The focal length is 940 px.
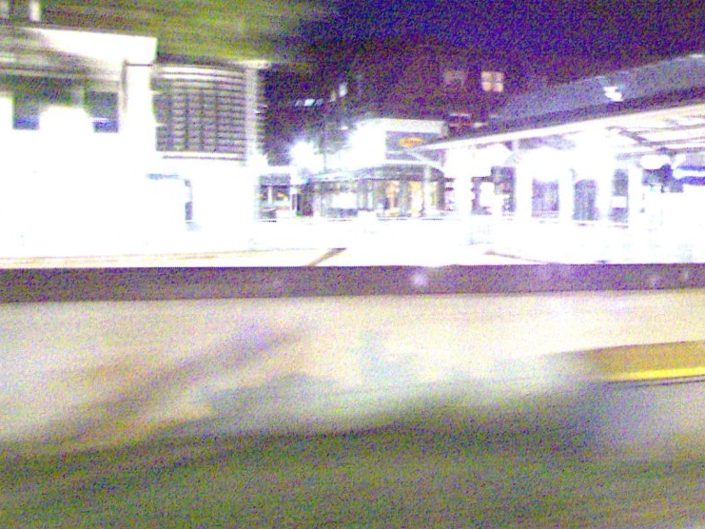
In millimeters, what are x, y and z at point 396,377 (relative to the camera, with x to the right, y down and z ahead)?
(308, 734, 6471)

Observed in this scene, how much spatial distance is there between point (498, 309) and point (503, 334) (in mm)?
178

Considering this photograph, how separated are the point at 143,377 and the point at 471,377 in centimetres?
212

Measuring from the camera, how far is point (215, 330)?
20.2ft

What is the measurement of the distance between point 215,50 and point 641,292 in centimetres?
361

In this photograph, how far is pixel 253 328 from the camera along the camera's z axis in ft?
19.1

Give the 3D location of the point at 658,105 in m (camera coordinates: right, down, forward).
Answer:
(5.91, -2.98, 17.41)

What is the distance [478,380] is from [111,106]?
10.6 ft

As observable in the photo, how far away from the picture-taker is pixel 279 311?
6.25m

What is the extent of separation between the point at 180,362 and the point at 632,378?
8.29 ft

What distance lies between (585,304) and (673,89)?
1511cm

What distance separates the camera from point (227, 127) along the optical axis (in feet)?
115

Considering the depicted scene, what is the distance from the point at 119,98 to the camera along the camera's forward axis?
4352mm

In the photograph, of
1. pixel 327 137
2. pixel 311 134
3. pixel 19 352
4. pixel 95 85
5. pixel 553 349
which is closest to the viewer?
pixel 95 85

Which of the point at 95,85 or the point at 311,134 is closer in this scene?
the point at 95,85

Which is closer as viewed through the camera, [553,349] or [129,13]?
[129,13]

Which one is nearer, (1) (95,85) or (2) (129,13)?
(1) (95,85)

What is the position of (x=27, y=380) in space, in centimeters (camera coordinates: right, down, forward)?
(-178, 62, 592)

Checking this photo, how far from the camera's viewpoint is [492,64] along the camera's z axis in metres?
61.4

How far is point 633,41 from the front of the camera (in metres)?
68.0

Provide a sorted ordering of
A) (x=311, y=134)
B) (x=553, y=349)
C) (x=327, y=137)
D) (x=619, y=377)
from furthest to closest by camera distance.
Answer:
(x=311, y=134), (x=327, y=137), (x=553, y=349), (x=619, y=377)

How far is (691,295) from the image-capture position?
7000mm

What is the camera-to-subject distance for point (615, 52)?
226ft
